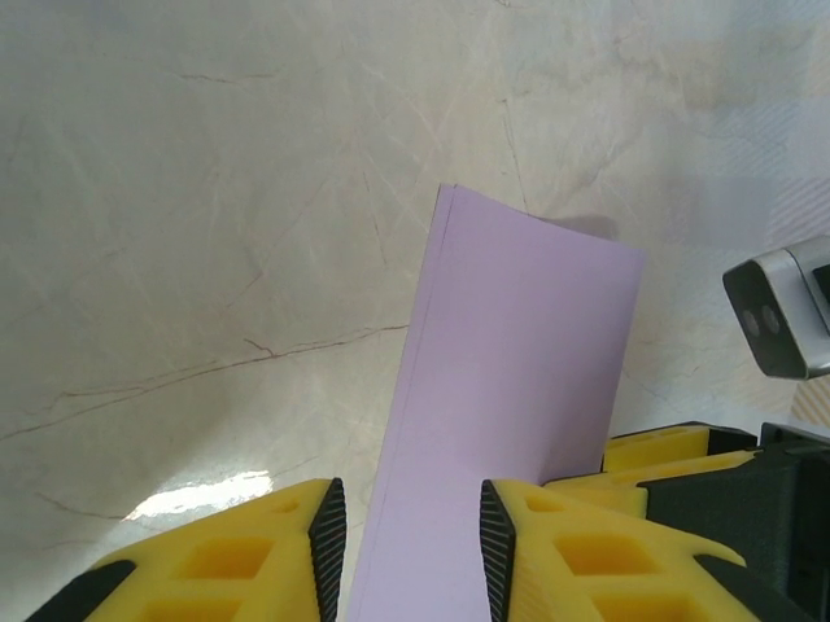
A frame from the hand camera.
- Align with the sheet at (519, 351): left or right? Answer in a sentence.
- To reach the sheet at (519, 351), the hand has to go right.
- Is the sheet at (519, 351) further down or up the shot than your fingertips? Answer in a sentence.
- The sheet at (519, 351) is further up in the shot.
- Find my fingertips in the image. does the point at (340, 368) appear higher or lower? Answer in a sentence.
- In the image, the point at (340, 368) appears higher than the fingertips.
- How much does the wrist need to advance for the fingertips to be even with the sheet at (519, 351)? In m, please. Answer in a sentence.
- The along-axis distance from the fingertips to the sheet at (519, 351) works out to 0.076 m.
